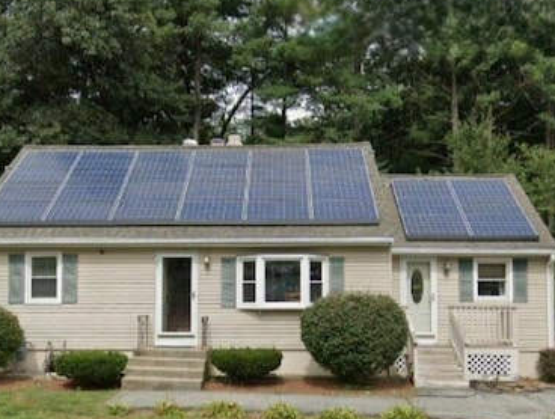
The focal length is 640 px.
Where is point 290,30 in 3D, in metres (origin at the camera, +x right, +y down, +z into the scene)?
(0.44, -5.79, 21.03)

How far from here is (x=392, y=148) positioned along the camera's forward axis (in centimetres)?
2573

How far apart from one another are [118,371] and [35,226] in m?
3.79

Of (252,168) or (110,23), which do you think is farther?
(110,23)

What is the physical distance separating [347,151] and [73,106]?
10.9 meters

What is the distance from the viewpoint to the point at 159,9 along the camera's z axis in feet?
81.8

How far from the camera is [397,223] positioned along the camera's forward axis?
47.5 feet

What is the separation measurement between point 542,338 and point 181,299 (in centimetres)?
784

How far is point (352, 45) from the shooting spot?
18.2 feet

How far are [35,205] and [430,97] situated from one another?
10.2 metres

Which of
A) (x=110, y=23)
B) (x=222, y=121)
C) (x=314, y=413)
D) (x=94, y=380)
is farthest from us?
(x=222, y=121)

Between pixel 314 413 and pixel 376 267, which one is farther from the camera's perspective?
pixel 376 267

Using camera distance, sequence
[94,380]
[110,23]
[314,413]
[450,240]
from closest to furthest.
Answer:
[314,413] → [94,380] → [450,240] → [110,23]

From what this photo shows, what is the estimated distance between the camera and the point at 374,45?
505 cm

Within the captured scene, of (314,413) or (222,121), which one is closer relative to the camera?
(314,413)

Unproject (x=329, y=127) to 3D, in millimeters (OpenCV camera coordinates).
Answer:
(2046, -3194, 25016)

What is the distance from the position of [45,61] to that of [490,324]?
16561mm

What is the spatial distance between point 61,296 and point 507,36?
11.0 meters

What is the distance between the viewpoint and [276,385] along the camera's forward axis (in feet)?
39.3

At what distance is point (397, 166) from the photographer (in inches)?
1020

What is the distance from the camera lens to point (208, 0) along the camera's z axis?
2594cm

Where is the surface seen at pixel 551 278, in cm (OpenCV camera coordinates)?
(601, 150, 1373)

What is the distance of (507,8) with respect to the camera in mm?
4009
